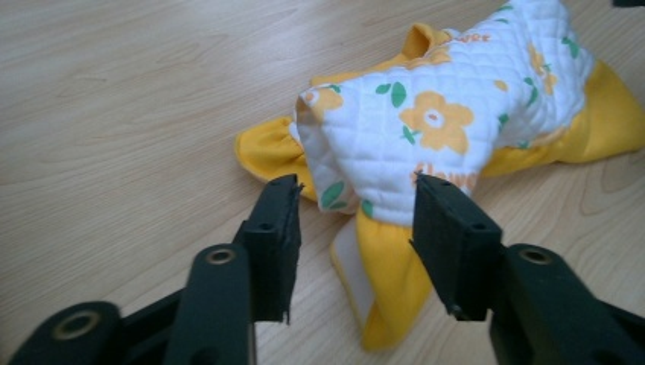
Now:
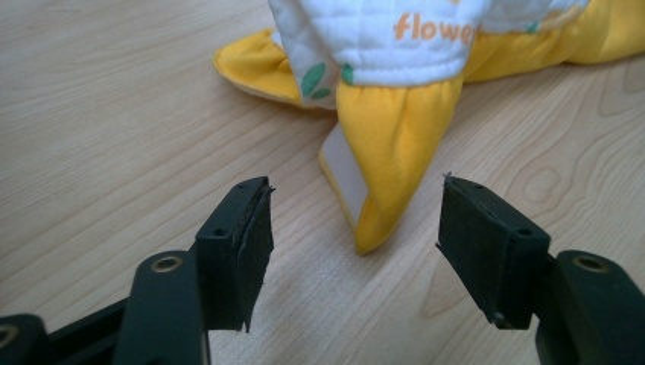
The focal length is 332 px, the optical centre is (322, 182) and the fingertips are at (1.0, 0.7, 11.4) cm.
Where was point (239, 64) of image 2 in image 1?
[259, 157]
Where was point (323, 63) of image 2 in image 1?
[342, 181]
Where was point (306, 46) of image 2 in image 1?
[328, 167]
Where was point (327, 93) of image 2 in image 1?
[344, 205]
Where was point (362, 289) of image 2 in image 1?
out of view
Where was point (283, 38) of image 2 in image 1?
[307, 157]
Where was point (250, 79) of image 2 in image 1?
[268, 171]
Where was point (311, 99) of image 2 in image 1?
[329, 209]
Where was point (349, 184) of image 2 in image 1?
[357, 287]
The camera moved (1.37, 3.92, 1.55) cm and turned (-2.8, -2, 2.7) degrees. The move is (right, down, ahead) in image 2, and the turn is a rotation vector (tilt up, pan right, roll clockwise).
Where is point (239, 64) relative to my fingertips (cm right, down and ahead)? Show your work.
Match in image 1: (259, 157)
Lens distortion: small
Without the rotation = (259, 157) rotated by (2.8, 2, -2.7) degrees = (269, 144)
Parallax in y = 144 − 64 = 80 px
Pixels from centre = 144 − 182 = -38 px
Depth = (focal length × move down − pixels from centre × move ahead) ÷ parallax = (332 × 3.92 − (-38) × 1.55) ÷ 80 = (1301.44 − (-58.9)) ÷ 80 = 1360.34 ÷ 80 = 17.0 cm
Right of the camera = (x − centre x) × depth ÷ focal length = (239 − 322) × 17.0 ÷ 332 = -4.2 cm
Down from the camera = (y − centre y) × depth ÷ focal length = (64 − 182) × 17.0 ÷ 332 = -6.0 cm
From the fingertips = (right, down, depth) − fingertips = (-4.2, -6.0, 17.0) − (1.0, 0.7, 11.4) = (-5.2, -6.7, 5.6) cm
Between the fingers? no
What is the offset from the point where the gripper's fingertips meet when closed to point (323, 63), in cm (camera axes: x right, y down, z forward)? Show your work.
Match in image 1: (342, 181)
Lens distortion: small
Without the rotation = (342, 181) rotated by (2.8, 2, -2.7) degrees = (353, 164)
Parallax in y = 164 − 63 = 101 px
Pixels from centre = 164 − 182 = -18 px
Depth = (focal length × move down − pixels from centre × move ahead) ÷ parallax = (332 × 3.92 − (-18) × 1.55) ÷ 101 = (1301.44 − (-27.9)) ÷ 101 = 1329.34 ÷ 101 = 13.2 cm
Right of the camera = (x − centre x) × depth ÷ focal length = (323 − 322) × 13.2 ÷ 332 = 0.0 cm
Down from the camera = (y − centre y) × depth ÷ focal length = (63 − 182) × 13.2 ÷ 332 = -4.7 cm
From the fingertips = (right, down, depth) − fingertips = (0.0, -4.7, 13.2) − (1.0, 0.7, 11.4) = (-1.0, -5.4, 1.8) cm
Between the fingers? no
